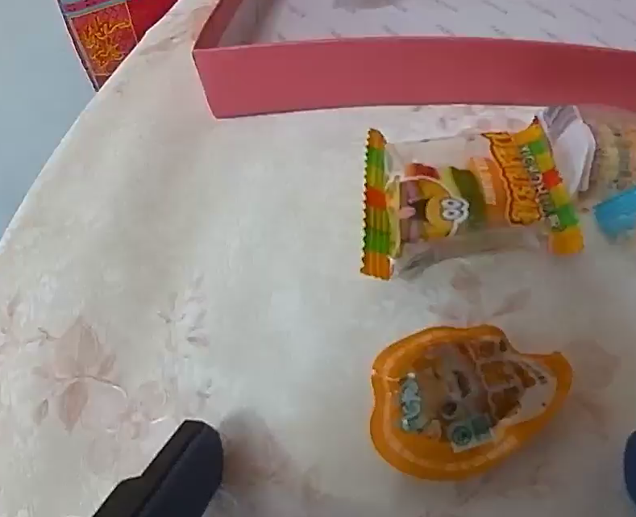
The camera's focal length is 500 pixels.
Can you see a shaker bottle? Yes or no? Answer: No
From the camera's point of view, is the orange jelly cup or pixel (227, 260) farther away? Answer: Pixel (227, 260)
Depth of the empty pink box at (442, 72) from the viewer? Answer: 17.1 centimetres
